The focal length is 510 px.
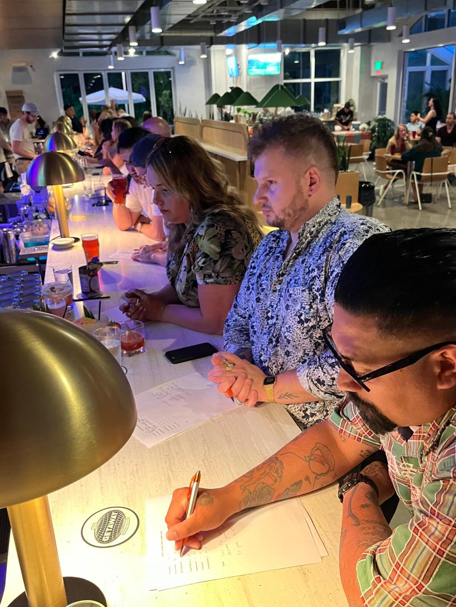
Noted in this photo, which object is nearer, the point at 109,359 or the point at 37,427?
the point at 37,427

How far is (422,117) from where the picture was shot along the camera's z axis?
551 inches

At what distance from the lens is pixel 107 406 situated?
0.55 metres

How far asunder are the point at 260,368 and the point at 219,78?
18651 mm

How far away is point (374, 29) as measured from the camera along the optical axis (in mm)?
15206

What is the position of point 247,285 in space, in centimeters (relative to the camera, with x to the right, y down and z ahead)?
(7, -6, 180)

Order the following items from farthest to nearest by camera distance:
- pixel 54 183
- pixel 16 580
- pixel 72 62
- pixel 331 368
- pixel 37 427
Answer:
pixel 72 62
pixel 54 183
pixel 331 368
pixel 16 580
pixel 37 427

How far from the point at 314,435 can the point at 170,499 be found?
382 mm

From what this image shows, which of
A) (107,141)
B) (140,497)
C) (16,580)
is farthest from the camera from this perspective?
(107,141)

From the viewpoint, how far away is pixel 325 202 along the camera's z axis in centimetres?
161

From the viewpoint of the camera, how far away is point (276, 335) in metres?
1.64

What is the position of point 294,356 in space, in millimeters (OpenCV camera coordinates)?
(210, 166, 1609)

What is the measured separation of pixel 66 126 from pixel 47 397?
23.9 feet

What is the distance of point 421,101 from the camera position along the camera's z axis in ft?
46.4

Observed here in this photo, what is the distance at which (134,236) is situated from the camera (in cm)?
354

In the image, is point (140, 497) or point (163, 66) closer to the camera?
point (140, 497)

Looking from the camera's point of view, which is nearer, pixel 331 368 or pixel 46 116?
pixel 331 368

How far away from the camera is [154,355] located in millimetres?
1878

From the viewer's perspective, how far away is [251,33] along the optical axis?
14.8m

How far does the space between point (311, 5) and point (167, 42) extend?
6.60 meters

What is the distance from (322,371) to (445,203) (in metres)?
8.17

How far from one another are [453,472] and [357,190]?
555 centimetres

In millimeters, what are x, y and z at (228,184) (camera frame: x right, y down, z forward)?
(5, -560, 2395)
